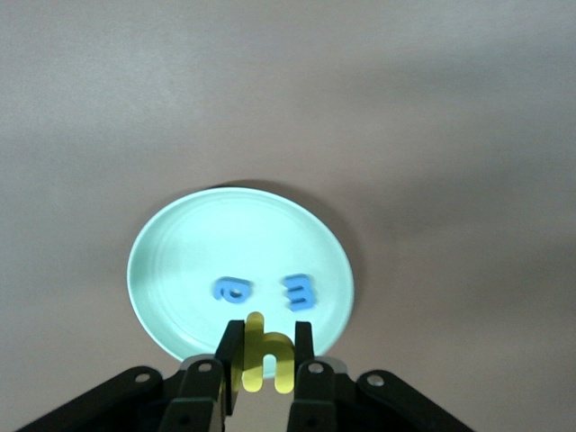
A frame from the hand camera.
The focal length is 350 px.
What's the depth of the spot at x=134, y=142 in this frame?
The depth is 28.8 centimeters.

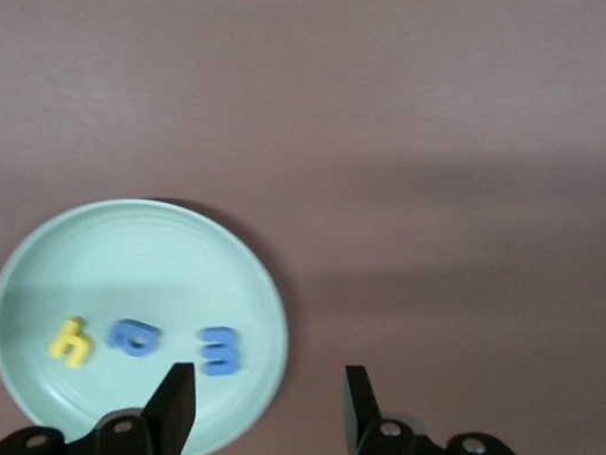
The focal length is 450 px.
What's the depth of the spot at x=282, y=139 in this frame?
The depth is 31.1 centimeters.

